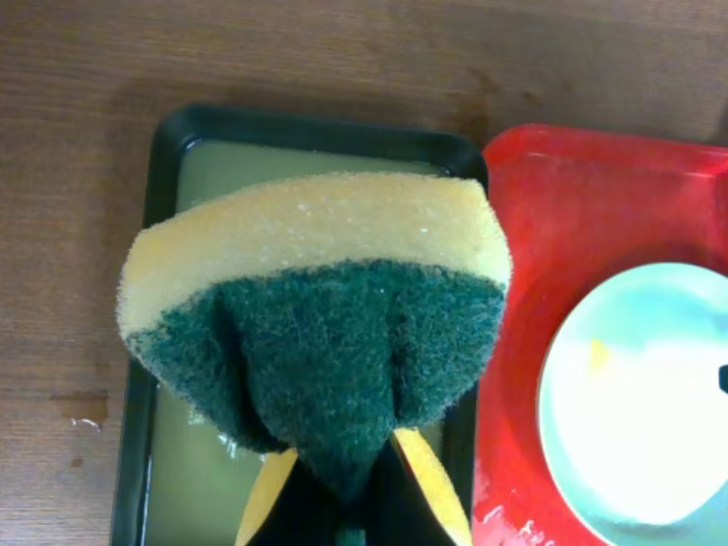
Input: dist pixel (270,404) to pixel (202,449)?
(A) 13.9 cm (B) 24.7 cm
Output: (B)
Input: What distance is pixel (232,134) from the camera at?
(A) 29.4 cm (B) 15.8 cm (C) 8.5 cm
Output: (A)
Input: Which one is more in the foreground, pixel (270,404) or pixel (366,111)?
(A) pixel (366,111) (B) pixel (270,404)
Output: (B)
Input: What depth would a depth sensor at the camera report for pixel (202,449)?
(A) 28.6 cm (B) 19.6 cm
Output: (A)
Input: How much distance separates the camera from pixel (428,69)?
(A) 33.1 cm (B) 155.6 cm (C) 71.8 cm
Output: (A)
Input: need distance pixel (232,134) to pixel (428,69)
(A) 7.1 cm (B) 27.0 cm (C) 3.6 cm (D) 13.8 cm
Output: (D)
